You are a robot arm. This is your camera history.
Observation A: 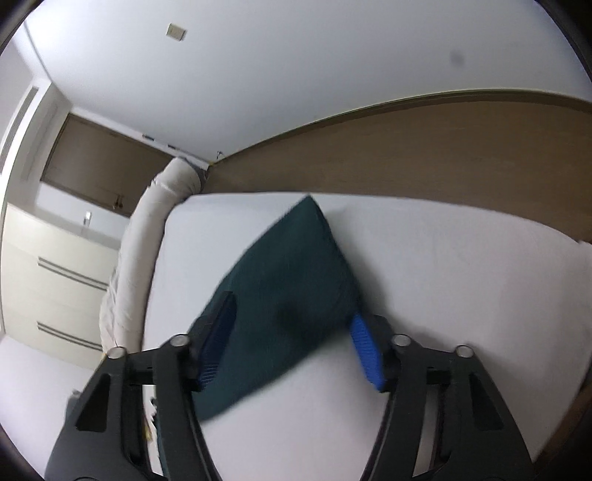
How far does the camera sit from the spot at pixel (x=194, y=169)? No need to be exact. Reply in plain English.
From where the picture was taken, the spot at pixel (x=194, y=169) is about 79 cm away.
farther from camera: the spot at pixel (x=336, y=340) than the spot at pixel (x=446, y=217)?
yes
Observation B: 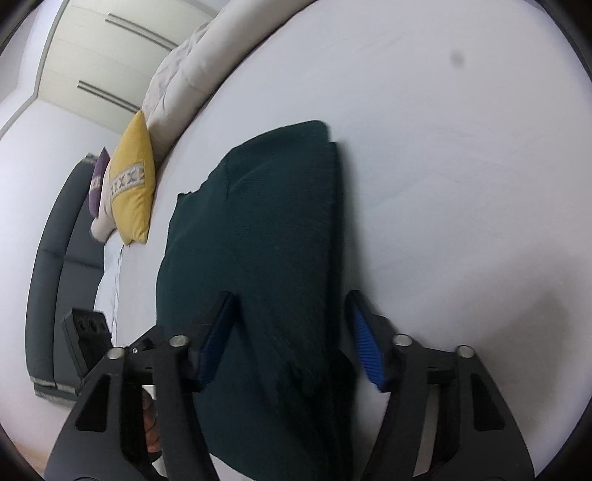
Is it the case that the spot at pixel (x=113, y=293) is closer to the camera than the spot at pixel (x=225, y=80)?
no
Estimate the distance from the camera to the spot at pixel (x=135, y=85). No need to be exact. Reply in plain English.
The distance from the camera to the spot at pixel (x=135, y=85) is 137 cm.
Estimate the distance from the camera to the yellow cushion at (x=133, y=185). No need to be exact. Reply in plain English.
Seen from the camera, the yellow cushion at (x=133, y=185) lies at a depth of 58 cm.
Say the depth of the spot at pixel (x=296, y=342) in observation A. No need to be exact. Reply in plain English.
The estimated depth of the spot at pixel (x=296, y=342) in observation A from the camera is 15 cm.
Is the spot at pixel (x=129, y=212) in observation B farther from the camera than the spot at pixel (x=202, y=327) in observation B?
yes
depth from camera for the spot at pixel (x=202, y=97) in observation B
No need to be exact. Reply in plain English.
As far as I can tell, the spot at pixel (x=202, y=97) in observation B is 53 cm from the camera.
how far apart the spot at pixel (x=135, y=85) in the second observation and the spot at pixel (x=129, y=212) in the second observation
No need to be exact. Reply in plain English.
The distance from the spot at pixel (x=135, y=85) in the second observation to the spot at pixel (x=129, y=212) in the second observation is 180 cm.
